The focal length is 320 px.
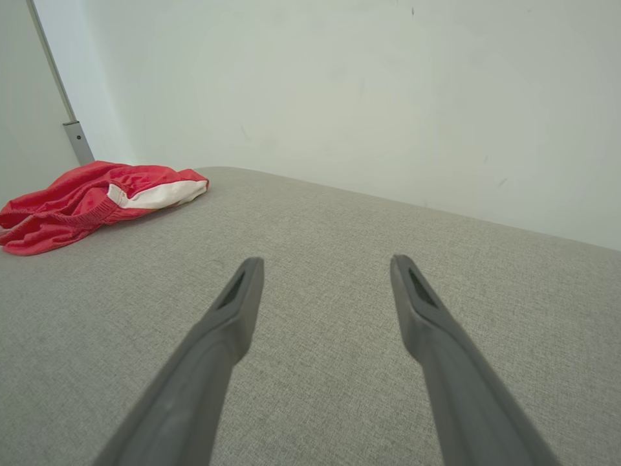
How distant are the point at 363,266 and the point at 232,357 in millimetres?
216

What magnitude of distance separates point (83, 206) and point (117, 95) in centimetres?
81.7

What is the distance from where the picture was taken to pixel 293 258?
1.013 feet

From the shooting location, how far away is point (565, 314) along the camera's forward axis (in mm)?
220

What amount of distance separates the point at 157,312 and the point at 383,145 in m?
0.486

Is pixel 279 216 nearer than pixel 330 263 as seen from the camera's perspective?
No

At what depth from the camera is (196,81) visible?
82.7cm

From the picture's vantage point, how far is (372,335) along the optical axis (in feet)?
0.723

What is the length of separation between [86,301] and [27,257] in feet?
0.505

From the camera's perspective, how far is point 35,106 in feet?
3.116

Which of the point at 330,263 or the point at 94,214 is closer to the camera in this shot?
the point at 330,263

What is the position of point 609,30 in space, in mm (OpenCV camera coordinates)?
(375, -258, 368)

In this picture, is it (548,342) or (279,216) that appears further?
(279,216)

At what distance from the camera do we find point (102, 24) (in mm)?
956

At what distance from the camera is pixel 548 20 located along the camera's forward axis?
402mm

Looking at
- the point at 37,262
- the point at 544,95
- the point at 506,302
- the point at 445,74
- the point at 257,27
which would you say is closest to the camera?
the point at 506,302

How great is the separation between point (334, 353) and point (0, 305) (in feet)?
1.095

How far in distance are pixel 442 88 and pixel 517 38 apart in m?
0.116

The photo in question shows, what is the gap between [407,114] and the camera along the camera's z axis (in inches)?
21.93

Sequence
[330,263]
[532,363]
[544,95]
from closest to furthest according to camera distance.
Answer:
1. [532,363]
2. [330,263]
3. [544,95]

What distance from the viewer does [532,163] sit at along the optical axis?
1.543ft

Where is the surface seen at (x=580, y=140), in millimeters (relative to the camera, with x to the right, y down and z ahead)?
(387, -135, 424)

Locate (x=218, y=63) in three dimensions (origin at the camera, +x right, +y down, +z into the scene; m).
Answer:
(-0.207, -0.385, 0.764)
